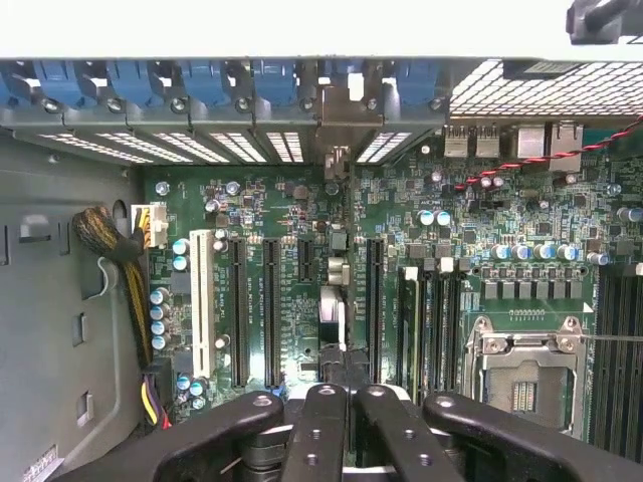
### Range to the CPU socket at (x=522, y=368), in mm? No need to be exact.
242 millimeters

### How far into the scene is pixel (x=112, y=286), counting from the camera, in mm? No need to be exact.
195 millimeters

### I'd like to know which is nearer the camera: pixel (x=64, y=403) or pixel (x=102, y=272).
Pixel (x=64, y=403)

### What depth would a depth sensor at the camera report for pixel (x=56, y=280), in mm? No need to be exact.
164 millimeters

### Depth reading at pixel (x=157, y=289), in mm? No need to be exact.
232 millimeters

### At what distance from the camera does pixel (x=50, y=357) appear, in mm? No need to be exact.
160 millimeters

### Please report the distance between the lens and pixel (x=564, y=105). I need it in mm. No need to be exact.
180 millimeters

